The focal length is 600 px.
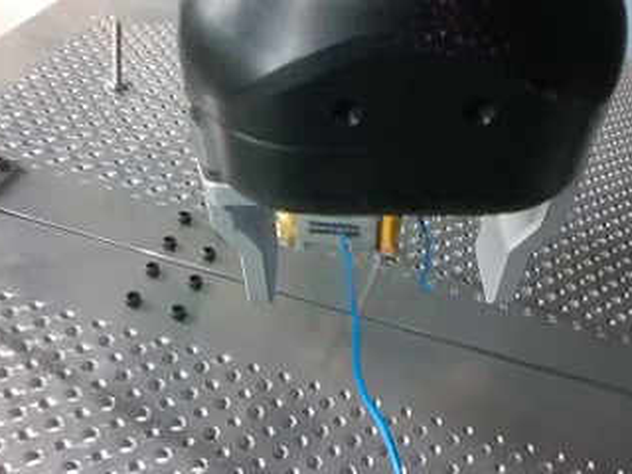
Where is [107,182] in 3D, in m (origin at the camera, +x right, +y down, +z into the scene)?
(-0.164, -0.043, 0.480)

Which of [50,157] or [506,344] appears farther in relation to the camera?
[50,157]

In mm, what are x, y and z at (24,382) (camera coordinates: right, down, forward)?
(-161, 81, 338)

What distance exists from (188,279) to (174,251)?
3.4 centimetres

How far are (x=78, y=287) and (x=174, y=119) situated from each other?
0.223m

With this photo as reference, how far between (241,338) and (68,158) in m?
0.222

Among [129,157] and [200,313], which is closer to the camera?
[200,313]

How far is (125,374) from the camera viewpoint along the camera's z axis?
1.166 ft

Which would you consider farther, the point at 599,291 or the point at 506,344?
the point at 599,291

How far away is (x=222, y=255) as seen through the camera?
0.446m

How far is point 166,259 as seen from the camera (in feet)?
1.419

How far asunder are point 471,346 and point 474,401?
48 mm

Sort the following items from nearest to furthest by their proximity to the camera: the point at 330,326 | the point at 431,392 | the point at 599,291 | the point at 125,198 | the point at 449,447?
the point at 449,447 < the point at 431,392 < the point at 330,326 < the point at 125,198 < the point at 599,291

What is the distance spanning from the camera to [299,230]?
31.9cm

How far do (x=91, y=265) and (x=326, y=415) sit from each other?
0.188 metres

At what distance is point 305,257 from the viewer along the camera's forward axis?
462 mm

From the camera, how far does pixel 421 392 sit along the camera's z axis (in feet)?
1.272

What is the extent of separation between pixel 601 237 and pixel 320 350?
0.328 meters

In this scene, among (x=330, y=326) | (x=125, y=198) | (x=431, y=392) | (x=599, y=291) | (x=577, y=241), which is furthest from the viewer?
(x=577, y=241)

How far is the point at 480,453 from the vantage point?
362 millimetres

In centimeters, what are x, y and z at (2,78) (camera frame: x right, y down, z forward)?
(-28.2, -14.3, 55.6)

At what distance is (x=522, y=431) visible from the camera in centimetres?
38.1

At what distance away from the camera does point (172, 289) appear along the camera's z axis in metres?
0.411
